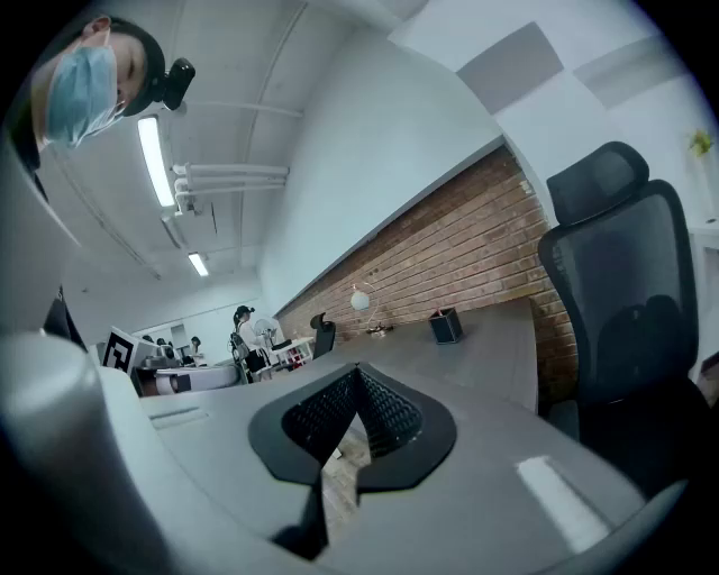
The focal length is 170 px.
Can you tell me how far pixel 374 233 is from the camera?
1.10 m

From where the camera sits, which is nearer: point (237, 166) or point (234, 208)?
point (237, 166)

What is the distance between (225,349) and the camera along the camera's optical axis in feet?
11.66

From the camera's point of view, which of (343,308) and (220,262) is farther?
(220,262)

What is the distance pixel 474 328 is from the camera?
609 millimetres

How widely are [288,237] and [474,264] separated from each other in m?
2.14

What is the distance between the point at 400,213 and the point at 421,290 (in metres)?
0.49

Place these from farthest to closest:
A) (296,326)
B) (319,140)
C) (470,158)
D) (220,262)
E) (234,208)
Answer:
1. (220,262)
2. (296,326)
3. (234,208)
4. (319,140)
5. (470,158)

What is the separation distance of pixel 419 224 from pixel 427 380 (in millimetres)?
820

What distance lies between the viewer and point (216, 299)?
380.0 cm

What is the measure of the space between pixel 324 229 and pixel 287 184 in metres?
1.07

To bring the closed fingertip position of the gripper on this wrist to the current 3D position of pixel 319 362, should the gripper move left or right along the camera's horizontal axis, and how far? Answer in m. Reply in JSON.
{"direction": "left", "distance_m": 0.260}

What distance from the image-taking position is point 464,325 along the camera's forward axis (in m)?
0.69

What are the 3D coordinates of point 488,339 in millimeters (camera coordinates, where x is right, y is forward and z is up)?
(437, 482, -197)

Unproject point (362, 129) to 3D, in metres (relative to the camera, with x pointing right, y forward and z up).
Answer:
(0.015, 0.897, 1.009)

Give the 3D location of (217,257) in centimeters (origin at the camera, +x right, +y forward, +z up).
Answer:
(-346.4, 338.8, 59.5)

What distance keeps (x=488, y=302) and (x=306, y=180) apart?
1835 millimetres

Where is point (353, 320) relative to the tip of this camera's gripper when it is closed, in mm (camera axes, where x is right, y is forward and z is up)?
(-60, 1566, -333)

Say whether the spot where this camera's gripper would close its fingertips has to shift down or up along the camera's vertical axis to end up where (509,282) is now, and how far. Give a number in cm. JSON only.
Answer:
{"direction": "up", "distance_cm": 5.2}

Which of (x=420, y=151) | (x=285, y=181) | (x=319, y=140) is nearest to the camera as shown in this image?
(x=420, y=151)

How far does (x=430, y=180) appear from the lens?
69.9cm

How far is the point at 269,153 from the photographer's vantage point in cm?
171.9

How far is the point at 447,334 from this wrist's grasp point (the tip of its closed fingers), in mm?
609

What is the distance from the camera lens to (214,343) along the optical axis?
3458 mm

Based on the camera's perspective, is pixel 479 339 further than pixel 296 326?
No

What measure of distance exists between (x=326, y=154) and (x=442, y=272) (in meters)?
1.30

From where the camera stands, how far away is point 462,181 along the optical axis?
0.70m
